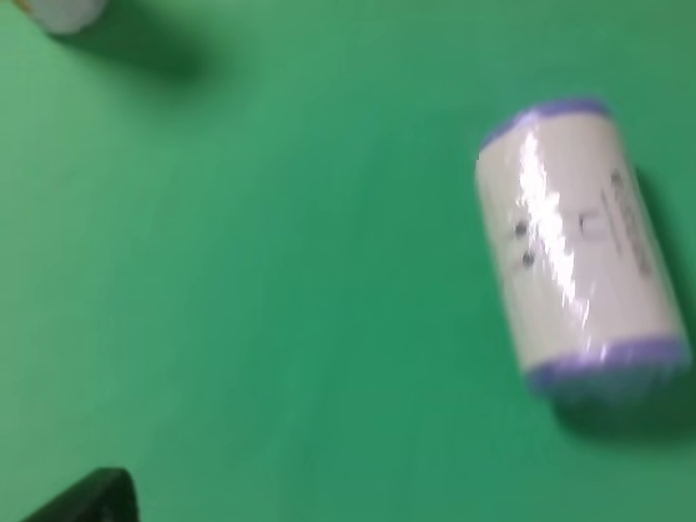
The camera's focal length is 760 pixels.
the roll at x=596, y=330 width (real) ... 6.1 centimetres
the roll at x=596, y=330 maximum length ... 11.9 centimetres
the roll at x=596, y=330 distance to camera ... 27.2 centimetres
